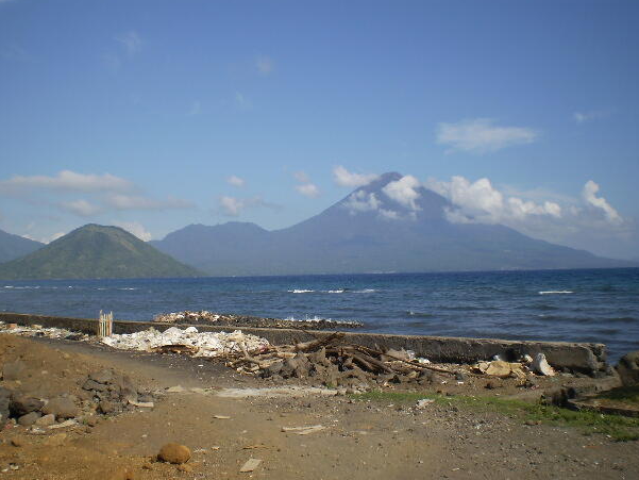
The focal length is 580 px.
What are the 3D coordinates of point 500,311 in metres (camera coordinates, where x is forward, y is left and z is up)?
(28.64, -8.92, -3.52)

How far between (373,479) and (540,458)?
1.68m

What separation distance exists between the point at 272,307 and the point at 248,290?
31.9 m

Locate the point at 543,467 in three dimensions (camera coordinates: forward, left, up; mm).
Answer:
(5312, -2055, -2086)

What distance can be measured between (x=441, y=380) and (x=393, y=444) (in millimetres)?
4372

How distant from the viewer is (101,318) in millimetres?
18574

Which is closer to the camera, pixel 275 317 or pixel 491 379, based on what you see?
pixel 491 379

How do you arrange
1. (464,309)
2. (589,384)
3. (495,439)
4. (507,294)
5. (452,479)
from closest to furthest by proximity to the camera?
(452,479), (495,439), (589,384), (464,309), (507,294)

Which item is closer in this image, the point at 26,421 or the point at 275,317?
the point at 26,421

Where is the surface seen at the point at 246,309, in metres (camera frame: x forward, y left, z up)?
(38.12, 4.81, -4.55)

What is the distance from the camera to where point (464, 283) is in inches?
2721

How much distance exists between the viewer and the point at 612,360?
13.7 metres

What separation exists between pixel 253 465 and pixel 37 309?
37.6 m

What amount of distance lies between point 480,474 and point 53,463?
3.94m

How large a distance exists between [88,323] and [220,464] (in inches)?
638

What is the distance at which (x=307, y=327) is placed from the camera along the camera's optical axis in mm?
24006

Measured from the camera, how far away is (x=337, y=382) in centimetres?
1001

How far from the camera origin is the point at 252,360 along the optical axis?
12.0 meters

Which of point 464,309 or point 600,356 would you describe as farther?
point 464,309

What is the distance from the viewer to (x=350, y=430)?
6.75 meters

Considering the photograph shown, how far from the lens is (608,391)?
7.51 m

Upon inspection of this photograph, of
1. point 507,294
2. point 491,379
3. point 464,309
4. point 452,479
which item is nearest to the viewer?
point 452,479

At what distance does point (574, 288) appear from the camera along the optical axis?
49.4 m
